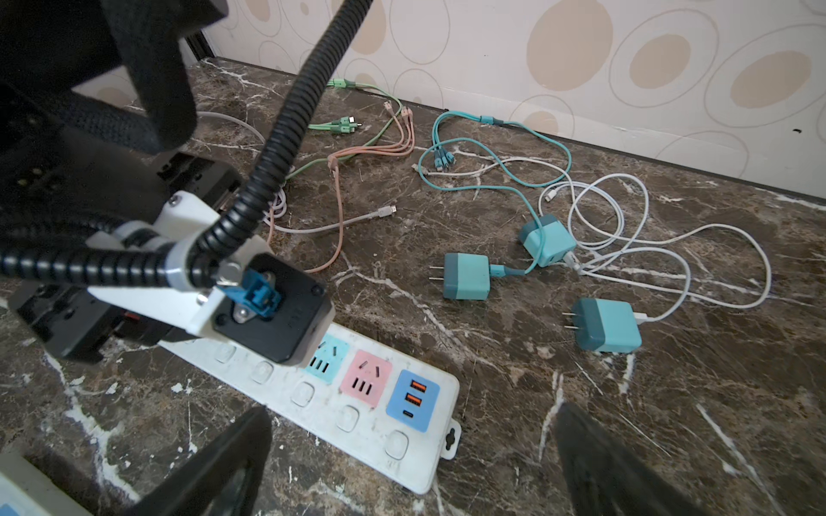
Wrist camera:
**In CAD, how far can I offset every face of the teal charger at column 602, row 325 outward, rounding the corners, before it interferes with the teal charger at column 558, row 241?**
5.0cm

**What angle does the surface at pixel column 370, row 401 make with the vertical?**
89 degrees

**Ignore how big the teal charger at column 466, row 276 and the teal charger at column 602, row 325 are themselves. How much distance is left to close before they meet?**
7.9cm

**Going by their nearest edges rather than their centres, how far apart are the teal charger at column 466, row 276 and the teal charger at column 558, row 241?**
5.5cm

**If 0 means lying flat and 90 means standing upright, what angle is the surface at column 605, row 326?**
2 degrees

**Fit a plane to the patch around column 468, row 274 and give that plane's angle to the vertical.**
87 degrees

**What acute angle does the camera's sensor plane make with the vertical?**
56 degrees

